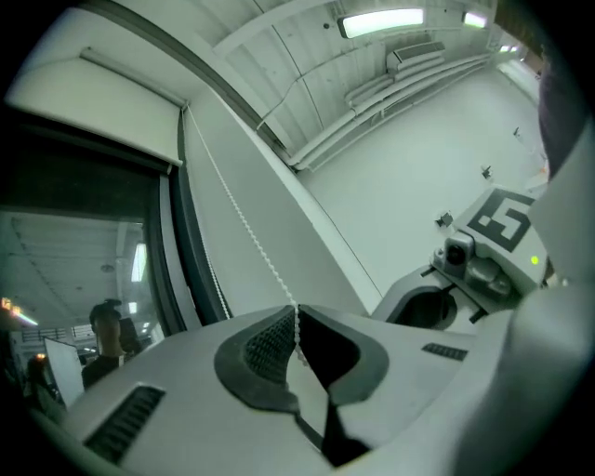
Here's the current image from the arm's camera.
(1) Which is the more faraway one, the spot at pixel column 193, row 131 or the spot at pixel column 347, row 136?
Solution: The spot at pixel column 347, row 136
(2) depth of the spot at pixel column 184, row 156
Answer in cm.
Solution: 41.2 cm
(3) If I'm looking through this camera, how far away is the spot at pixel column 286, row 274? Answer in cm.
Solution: 21.6 cm
